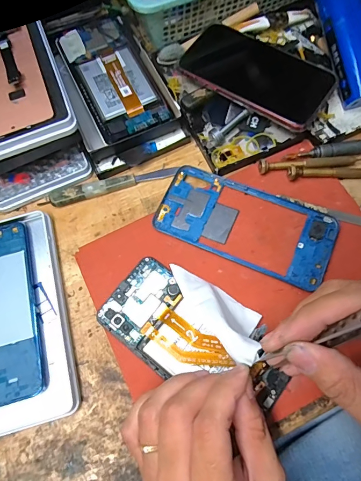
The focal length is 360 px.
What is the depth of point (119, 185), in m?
0.35
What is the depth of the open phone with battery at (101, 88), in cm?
37.9
